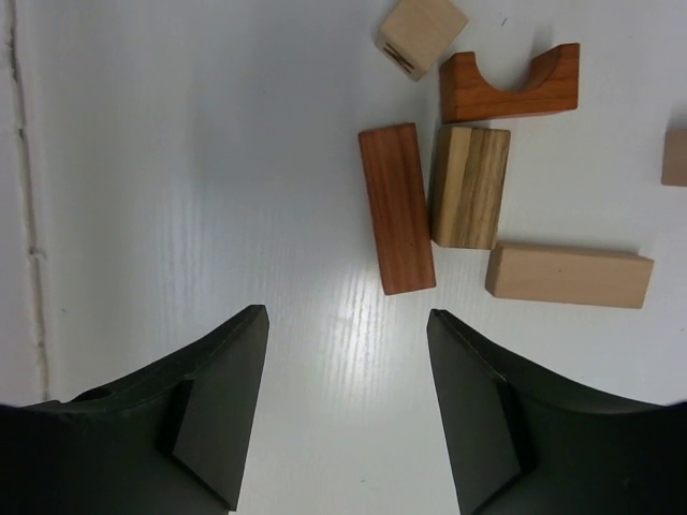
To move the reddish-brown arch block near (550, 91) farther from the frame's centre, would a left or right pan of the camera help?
left
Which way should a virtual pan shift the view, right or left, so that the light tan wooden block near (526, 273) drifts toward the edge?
left
